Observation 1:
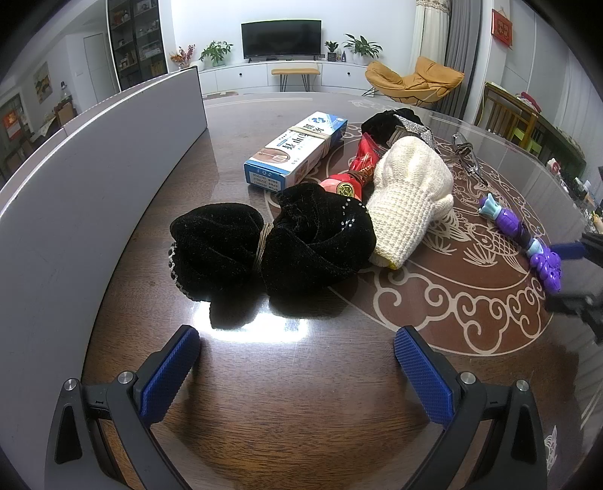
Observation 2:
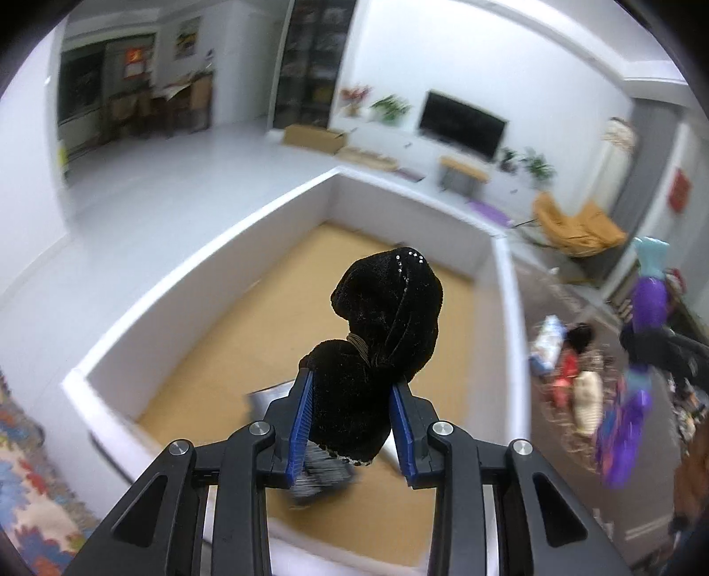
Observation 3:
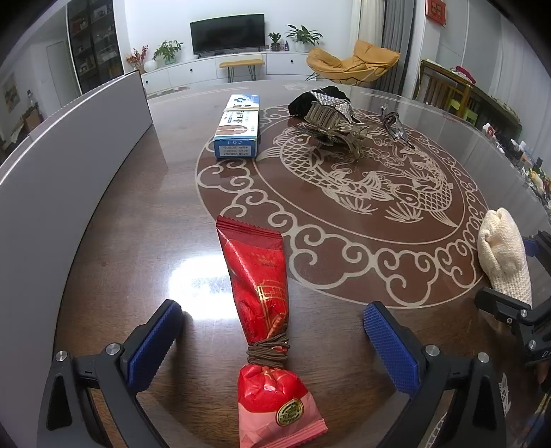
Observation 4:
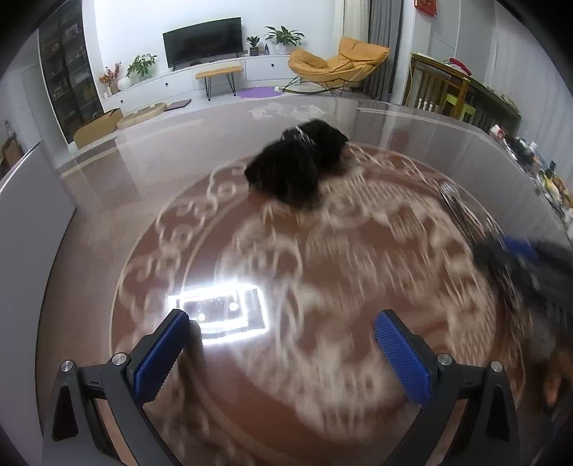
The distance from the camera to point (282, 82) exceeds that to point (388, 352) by 1949 millimetres.
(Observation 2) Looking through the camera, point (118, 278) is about 1072 millimetres away.
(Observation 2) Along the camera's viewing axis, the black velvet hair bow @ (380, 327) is 119 millimetres out.
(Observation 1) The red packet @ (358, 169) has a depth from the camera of 165 millimetres.
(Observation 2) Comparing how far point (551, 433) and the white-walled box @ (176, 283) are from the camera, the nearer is the white-walled box @ (176, 283).
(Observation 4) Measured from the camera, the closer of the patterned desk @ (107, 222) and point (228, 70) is the patterned desk @ (107, 222).
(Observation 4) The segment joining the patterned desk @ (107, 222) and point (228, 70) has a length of 2397 millimetres.
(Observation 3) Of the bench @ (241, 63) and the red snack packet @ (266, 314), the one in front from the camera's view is the red snack packet.
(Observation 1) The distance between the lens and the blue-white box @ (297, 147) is 182 millimetres.
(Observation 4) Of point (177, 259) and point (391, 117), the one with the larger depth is point (391, 117).
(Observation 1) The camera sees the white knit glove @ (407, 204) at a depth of 129 millimetres.
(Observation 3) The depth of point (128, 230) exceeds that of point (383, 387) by 69 millimetres.
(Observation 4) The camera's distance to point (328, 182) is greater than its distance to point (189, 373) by 87 millimetres.
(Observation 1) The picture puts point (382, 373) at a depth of 99 millimetres.
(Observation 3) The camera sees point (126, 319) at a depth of 105 millimetres.
